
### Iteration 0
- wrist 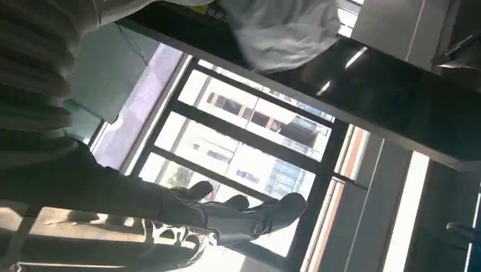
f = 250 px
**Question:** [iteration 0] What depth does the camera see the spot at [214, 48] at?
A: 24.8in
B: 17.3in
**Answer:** B


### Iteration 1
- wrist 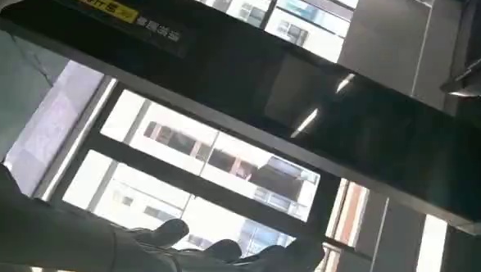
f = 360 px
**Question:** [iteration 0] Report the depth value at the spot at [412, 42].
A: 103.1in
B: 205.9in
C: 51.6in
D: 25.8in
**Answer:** A

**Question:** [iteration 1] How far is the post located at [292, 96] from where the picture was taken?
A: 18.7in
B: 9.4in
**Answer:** A

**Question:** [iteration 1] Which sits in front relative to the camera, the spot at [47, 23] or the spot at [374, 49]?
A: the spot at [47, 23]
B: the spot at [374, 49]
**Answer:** A

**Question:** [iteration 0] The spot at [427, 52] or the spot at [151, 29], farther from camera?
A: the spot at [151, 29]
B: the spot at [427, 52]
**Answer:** B

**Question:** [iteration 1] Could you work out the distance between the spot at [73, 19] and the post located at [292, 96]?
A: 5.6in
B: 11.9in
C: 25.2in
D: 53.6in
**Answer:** B

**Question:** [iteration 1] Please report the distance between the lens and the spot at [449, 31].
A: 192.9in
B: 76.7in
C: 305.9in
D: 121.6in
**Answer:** D

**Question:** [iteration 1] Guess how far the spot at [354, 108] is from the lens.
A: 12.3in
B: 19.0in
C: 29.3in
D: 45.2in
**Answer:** B

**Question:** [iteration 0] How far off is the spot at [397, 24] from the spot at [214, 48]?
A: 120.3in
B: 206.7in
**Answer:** A

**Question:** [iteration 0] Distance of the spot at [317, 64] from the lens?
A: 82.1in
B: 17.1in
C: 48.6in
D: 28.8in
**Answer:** B

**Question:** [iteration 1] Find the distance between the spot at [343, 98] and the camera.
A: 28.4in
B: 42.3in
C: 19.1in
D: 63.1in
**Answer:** C

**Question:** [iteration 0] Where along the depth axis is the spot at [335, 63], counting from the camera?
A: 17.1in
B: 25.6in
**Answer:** A

